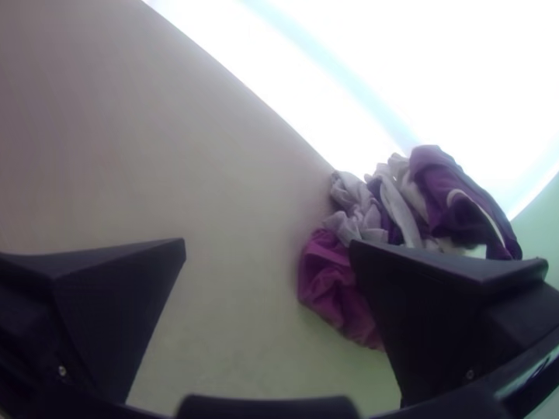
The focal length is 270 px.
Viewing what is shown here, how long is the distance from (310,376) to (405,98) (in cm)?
62.5

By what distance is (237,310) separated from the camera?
19.8 cm

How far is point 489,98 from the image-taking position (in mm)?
479

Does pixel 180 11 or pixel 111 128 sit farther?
pixel 180 11

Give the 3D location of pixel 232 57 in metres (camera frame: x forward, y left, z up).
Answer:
(0.643, 0.129, 0.417)

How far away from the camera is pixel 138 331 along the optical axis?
7.0 centimetres

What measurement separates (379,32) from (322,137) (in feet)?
1.048

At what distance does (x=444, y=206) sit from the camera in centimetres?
23.3

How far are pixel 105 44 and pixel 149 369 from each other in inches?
15.77

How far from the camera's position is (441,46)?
0.470 meters

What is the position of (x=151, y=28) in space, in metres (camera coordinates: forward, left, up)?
(0.395, 0.257, 0.355)

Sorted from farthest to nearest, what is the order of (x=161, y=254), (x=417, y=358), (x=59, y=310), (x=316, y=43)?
1. (x=316, y=43)
2. (x=161, y=254)
3. (x=417, y=358)
4. (x=59, y=310)

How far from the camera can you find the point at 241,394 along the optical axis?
15.3 centimetres

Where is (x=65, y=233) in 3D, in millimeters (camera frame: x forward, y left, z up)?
(134, 139, -21)

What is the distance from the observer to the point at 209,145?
0.305 m

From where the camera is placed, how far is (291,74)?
628 mm

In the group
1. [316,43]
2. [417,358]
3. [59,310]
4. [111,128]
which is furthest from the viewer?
[316,43]

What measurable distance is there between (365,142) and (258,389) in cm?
62.6

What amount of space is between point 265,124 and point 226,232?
0.274 metres

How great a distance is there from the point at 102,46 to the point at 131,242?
1.002 ft

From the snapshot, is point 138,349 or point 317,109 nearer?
point 138,349

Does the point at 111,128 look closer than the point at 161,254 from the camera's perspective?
No

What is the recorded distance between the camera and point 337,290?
0.259m
